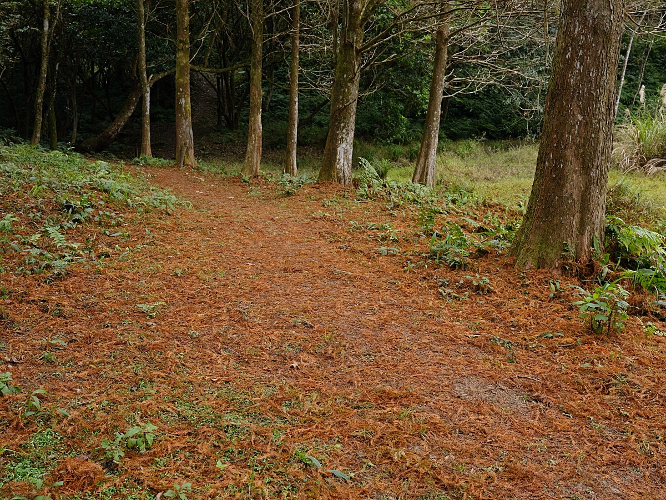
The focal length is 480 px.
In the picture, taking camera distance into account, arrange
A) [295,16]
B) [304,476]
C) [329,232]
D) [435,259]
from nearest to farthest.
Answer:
[304,476] < [435,259] < [329,232] < [295,16]

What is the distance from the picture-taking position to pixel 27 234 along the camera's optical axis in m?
5.45

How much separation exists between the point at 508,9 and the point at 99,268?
388 inches

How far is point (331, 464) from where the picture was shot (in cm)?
259

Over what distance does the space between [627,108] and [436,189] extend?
49.5 ft

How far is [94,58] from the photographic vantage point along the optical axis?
23984 mm

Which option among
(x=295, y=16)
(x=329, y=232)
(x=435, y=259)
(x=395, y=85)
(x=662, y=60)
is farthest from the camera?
(x=662, y=60)

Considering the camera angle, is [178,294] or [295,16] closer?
[178,294]

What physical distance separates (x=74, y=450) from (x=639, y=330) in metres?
4.42

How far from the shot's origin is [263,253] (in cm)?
636

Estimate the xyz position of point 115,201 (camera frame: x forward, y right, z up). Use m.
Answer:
(7.29, -3.32, 0.73)

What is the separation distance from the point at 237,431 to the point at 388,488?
0.92 meters

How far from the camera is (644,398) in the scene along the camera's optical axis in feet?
10.9

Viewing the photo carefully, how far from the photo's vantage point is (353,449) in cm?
272

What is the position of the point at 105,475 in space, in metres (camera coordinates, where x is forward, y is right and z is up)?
(2.36, -1.13, -1.11)

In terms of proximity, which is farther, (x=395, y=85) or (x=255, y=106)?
(x=395, y=85)

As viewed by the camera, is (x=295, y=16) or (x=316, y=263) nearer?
(x=316, y=263)

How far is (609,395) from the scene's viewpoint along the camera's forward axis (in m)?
3.36

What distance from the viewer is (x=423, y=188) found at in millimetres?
10641

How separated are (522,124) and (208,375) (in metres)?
23.0

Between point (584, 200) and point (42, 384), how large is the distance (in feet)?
17.2

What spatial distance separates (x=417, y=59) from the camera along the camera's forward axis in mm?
17516

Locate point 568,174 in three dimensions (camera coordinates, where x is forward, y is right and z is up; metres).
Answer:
(5.12, 2.52, 0.81)
